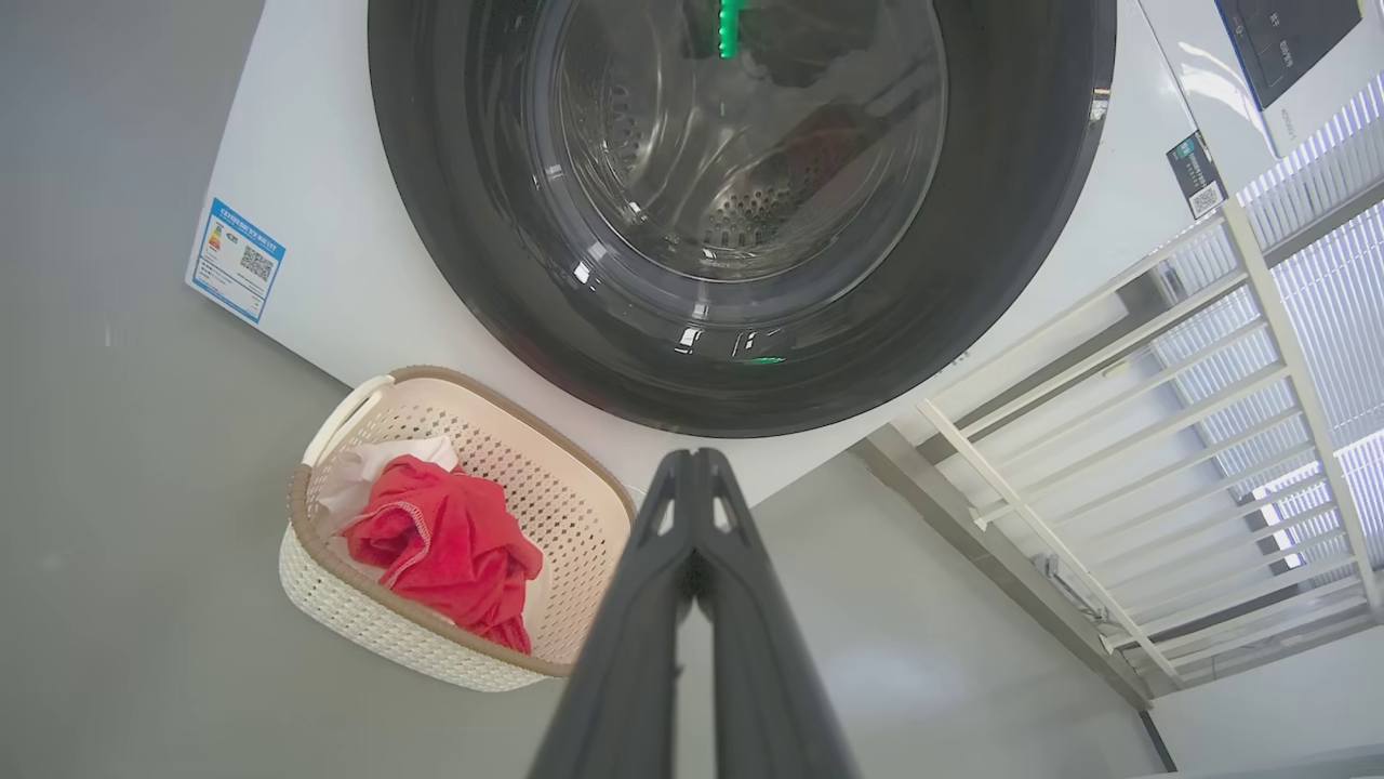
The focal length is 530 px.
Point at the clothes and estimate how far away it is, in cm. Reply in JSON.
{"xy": [448, 546], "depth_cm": 38.0}
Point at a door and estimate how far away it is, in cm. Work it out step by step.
Position in the image: (453, 271)
Endpoints: (411, 219), (1067, 219)
Span in pixels = 1067 - 411 = 656 px
Physical span ≈ 47.6 cm
Depth = focal length * physical span / span in pixels = 530 * 47.6 / 656 = 38.5 cm
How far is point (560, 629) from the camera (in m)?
0.486
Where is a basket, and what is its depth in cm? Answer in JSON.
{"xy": [358, 633], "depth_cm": 40.5}
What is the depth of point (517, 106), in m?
0.369
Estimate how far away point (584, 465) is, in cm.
55.3
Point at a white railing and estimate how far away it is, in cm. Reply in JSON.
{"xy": [1223, 400], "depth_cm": 142.2}
